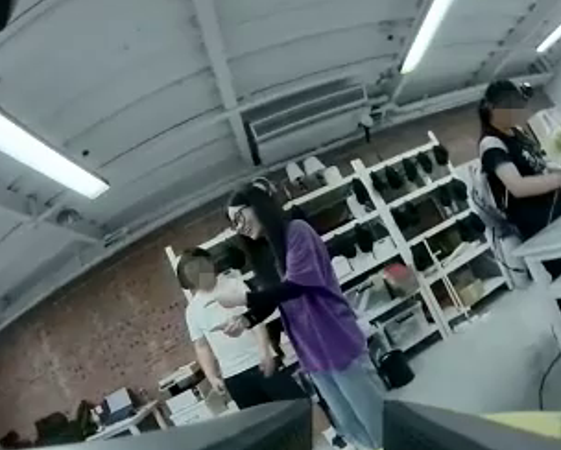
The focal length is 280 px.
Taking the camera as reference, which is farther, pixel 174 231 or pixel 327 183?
pixel 174 231

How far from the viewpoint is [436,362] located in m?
1.895

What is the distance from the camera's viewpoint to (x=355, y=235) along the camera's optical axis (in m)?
2.564

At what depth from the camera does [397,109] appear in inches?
126.03

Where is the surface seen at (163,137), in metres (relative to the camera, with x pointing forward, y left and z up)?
(2.545, 1.077, 0.803)

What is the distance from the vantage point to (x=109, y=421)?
99.87 inches

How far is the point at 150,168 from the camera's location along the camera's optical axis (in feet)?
9.578

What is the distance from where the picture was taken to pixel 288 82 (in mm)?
2685

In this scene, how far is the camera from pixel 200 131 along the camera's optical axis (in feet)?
9.145

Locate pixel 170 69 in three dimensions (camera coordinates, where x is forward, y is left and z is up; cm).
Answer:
(199.5, 84.1, 115.5)

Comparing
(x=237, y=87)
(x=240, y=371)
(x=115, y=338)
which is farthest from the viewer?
(x=115, y=338)

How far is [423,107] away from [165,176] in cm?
328.4

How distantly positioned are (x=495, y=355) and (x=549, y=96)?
5030 mm

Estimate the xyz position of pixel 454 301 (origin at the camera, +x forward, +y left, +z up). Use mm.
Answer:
(2252, -1654, -714)

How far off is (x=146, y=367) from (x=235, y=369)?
1971mm

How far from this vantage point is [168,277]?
3.179 meters

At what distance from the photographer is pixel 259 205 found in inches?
46.75

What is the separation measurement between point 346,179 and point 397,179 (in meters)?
0.532

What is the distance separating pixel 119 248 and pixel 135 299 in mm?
626

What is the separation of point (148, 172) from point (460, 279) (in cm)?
372.0

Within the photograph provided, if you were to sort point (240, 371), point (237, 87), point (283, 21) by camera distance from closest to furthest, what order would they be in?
point (240, 371) → point (283, 21) → point (237, 87)

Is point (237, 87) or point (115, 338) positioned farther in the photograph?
point (115, 338)

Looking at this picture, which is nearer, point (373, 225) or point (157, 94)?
point (157, 94)
